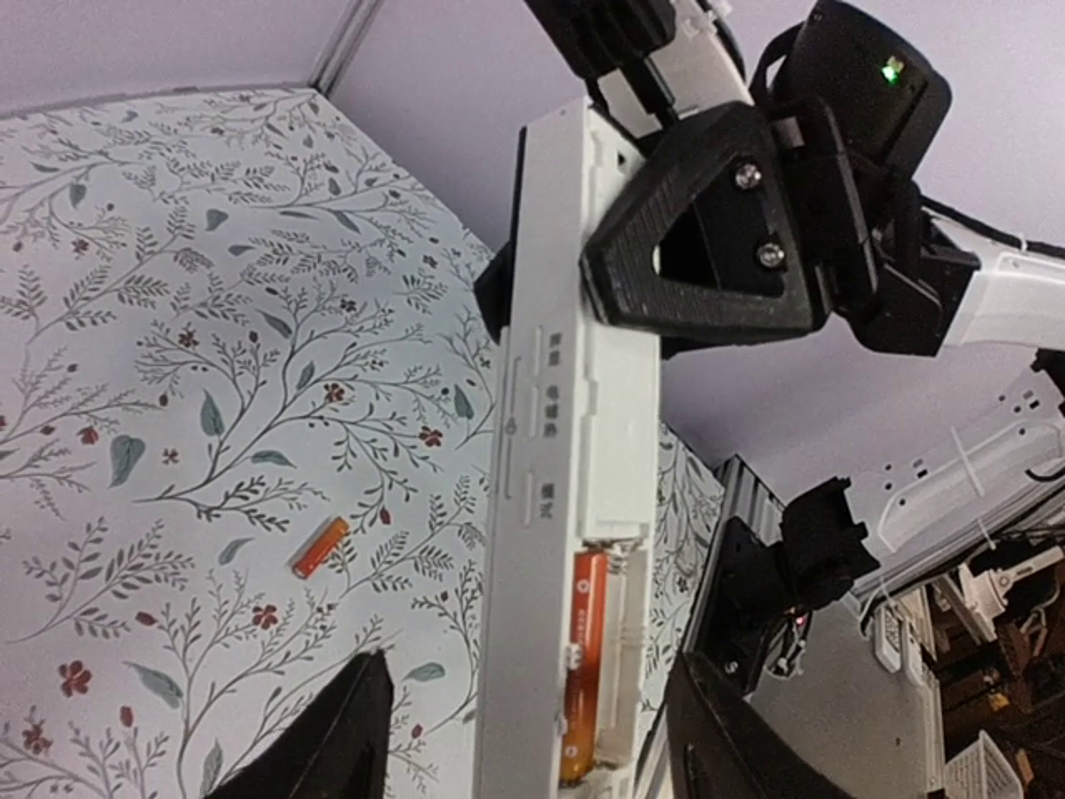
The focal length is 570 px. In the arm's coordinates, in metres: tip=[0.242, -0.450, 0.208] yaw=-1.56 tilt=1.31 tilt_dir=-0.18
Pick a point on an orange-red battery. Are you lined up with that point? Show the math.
Orange-red battery: pixel (589, 570)
Spot straight below the gripper: (529, 685)
Error right in the picture ≈ -0.001 m
Error up in the picture ≈ 0.016 m
Picture right, in the arm's axes = (cos(yaw), sin(yaw)) = (cos(-1.56), sin(-1.56)) = (0.011, -1.000)
Picture up, in the arm's axes = (-sin(yaw), cos(yaw)) = (1.000, 0.011)
Move = error right × picture right + error up × picture up = -0.001 × (0.011, -1.000) + 0.016 × (1.000, 0.011) = (0.016, 0.001) m
New position = tip + move = (0.242, -0.450) + (0.016, 0.001) = (0.258, -0.449) m
Distance to move = √(0.016² + 0.001²) = 0.016 m
Lined up (within 0.02 m)? 0.016 < 0.02, so yes
